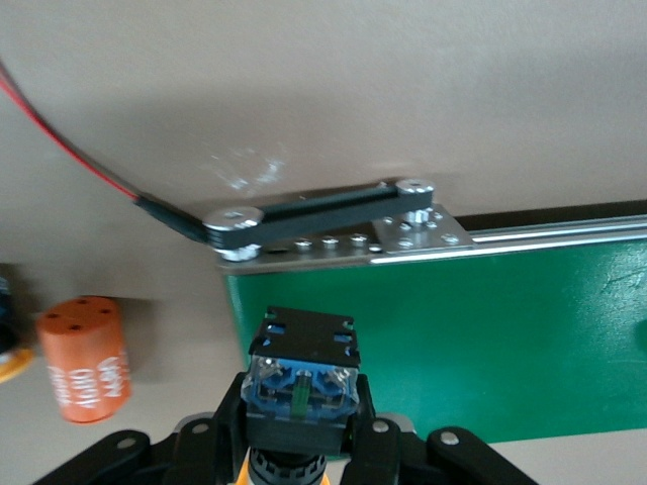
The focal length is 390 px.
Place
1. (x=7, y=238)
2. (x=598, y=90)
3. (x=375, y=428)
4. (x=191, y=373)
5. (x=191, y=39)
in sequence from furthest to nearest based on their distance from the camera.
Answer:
(x=191, y=373) > (x=7, y=238) > (x=598, y=90) > (x=191, y=39) > (x=375, y=428)

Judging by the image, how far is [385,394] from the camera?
0.242 metres

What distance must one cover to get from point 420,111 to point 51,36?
210 mm

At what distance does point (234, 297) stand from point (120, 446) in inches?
4.26

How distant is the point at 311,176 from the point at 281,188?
0.021 metres

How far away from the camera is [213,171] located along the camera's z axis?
0.809ft

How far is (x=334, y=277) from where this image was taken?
0.204 m

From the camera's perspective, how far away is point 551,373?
0.241 metres

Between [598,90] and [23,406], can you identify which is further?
[23,406]

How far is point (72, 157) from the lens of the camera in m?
0.237

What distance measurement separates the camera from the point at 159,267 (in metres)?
0.274

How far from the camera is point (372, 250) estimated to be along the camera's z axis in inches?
8.14

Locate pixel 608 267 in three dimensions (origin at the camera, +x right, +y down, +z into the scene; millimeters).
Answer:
(153, 11, 211)

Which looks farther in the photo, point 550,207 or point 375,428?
point 550,207

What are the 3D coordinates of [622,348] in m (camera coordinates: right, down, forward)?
(0.180, 0.062, 0.236)

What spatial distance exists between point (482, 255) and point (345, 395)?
12.0 centimetres

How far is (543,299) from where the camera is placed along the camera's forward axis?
8.57 inches
